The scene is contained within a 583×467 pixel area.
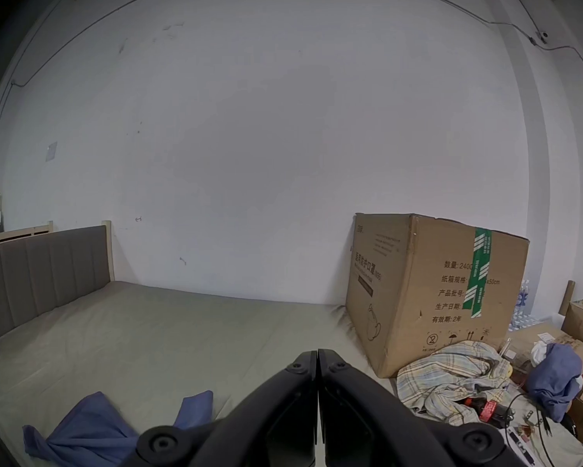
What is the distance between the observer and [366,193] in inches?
42.98

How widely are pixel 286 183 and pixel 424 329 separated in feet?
2.932

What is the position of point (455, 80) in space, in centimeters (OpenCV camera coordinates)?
(102.4, -107.2, 97.0)

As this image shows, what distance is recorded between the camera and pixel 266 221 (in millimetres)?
1129

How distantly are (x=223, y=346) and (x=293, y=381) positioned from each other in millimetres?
727

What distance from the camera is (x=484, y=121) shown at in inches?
38.62

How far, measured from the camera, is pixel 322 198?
1.106 m

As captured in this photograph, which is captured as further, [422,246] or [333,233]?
[333,233]

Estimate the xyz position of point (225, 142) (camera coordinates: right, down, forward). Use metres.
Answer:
(-0.357, -0.484, 1.104)

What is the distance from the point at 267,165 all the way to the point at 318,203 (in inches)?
13.00

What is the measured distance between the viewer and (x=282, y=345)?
27.88 inches

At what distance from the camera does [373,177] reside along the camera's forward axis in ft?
3.547

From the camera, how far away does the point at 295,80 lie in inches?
41.55

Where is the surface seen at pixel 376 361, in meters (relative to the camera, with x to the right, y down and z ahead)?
(0.258, 0.401, 0.577)

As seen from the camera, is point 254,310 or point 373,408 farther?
point 254,310

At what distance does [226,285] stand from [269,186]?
571mm

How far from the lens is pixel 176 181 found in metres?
1.132

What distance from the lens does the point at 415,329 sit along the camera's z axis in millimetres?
511

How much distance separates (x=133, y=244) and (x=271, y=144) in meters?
1.015

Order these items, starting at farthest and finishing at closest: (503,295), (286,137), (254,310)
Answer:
(286,137) → (254,310) → (503,295)

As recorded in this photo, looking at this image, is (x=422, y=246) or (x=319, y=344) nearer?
(x=422, y=246)

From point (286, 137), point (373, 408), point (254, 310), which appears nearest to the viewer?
point (373, 408)

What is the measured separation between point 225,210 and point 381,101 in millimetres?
1036
